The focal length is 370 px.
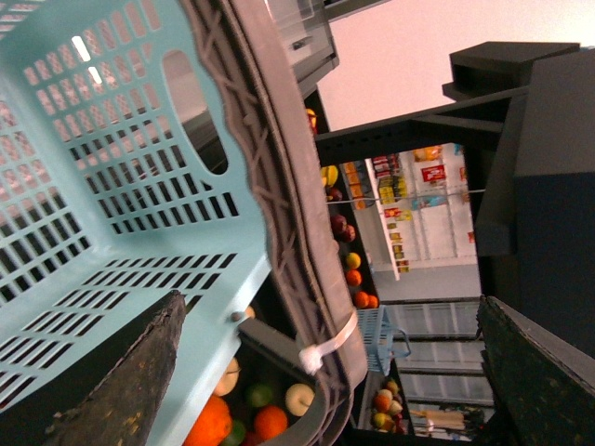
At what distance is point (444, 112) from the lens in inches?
24.79

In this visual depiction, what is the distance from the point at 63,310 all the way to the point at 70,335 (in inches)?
1.82

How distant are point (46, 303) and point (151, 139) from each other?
0.563 feet

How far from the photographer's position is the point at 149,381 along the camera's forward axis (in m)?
0.082

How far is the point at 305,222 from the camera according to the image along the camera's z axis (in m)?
0.113

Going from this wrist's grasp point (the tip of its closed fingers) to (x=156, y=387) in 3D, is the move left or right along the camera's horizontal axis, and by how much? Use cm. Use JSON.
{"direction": "left", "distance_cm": 4.2}

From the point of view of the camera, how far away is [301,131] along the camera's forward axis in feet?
0.367

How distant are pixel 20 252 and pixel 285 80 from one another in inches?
12.50

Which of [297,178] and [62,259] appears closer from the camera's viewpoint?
[297,178]

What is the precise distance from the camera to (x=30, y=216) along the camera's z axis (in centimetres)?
32.3

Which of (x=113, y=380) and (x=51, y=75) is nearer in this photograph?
(x=113, y=380)

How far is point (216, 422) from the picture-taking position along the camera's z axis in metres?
0.622

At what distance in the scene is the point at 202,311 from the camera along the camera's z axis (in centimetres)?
26.3

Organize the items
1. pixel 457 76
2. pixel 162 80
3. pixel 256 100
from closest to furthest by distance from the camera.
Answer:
pixel 256 100
pixel 162 80
pixel 457 76

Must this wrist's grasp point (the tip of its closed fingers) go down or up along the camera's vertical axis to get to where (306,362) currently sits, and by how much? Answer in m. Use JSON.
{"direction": "down", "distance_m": 0.027}

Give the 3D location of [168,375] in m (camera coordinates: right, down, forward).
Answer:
(-0.032, 0.037, 0.092)

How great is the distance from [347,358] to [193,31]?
0.389 ft

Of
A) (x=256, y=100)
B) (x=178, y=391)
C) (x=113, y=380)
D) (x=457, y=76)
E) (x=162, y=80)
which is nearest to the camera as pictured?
(x=113, y=380)

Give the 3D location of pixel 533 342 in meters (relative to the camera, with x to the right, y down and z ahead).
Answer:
(0.051, 0.025, 0.079)

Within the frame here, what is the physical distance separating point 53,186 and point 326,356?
328 mm

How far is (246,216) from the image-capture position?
13.14 inches

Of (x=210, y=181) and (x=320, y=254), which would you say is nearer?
(x=320, y=254)

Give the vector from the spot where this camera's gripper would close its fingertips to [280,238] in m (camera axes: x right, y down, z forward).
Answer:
(-0.014, -0.018, 0.013)

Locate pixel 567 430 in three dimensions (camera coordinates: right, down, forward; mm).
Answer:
(53, 40, 72)

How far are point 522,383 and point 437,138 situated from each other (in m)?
0.606

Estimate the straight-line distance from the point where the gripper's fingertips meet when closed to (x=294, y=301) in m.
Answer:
0.024

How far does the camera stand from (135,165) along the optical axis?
0.339 m
